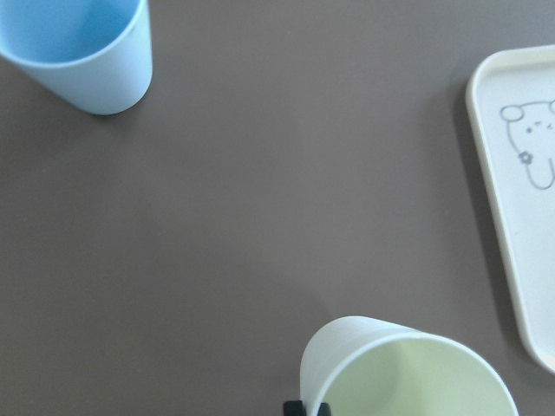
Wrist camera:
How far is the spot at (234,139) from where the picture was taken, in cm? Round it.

27

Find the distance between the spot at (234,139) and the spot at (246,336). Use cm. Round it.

13

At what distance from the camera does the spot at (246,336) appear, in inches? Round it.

10

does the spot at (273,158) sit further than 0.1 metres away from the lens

yes

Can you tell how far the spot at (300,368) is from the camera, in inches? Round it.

10

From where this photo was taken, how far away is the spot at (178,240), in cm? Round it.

25

